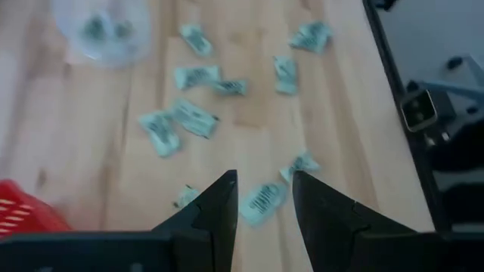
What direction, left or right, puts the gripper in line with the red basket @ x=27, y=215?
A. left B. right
A
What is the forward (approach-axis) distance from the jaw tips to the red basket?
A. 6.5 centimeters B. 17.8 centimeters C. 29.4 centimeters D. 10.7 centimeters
D
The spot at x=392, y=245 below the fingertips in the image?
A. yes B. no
A
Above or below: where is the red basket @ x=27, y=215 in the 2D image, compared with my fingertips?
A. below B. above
A
